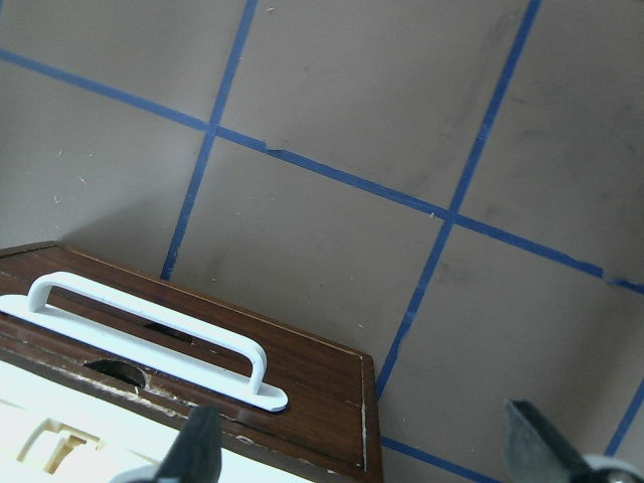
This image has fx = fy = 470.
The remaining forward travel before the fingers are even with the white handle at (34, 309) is 15.0 cm.
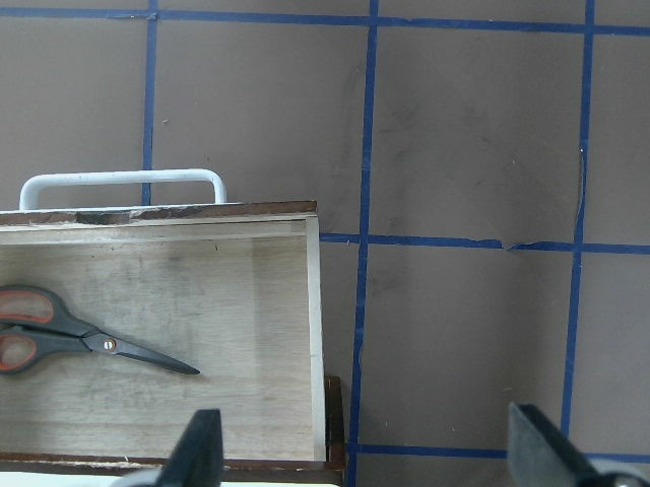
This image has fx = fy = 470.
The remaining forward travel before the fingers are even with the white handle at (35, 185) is 22.5 cm.
